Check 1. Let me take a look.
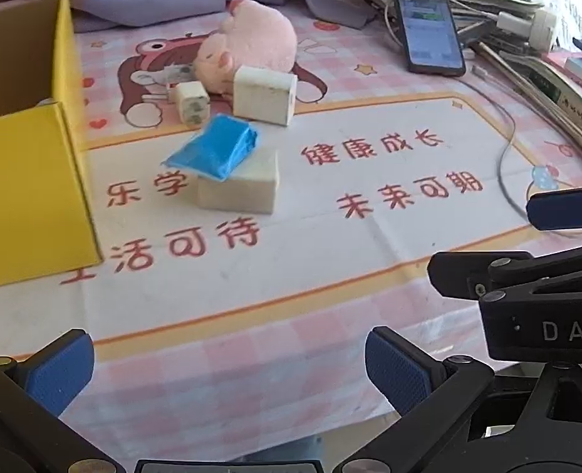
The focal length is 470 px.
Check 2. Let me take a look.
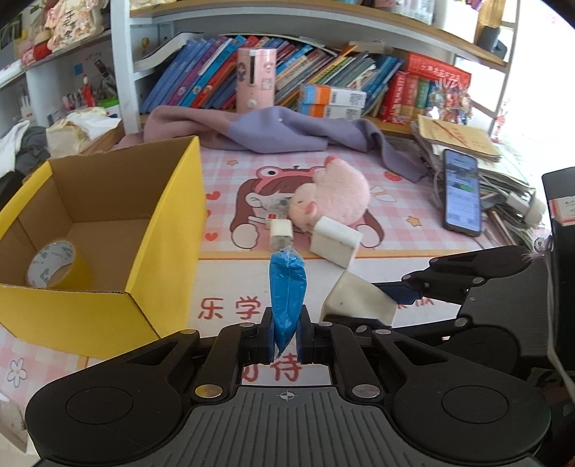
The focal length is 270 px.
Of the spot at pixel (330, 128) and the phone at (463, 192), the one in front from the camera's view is the phone at (463, 192).
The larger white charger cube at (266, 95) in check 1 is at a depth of 38.7 centimeters.
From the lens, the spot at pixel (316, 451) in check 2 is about 4.1 centimeters away.
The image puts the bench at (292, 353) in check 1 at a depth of 25.5 centimeters.
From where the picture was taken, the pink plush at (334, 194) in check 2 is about 31.2 centimeters away.
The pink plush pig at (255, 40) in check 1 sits 40.4 centimeters from the camera.
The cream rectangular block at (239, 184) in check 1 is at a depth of 31.0 centimeters.
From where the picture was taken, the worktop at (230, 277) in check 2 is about 28.8 centimeters away.
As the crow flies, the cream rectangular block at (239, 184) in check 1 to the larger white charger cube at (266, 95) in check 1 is 11.7 centimeters.
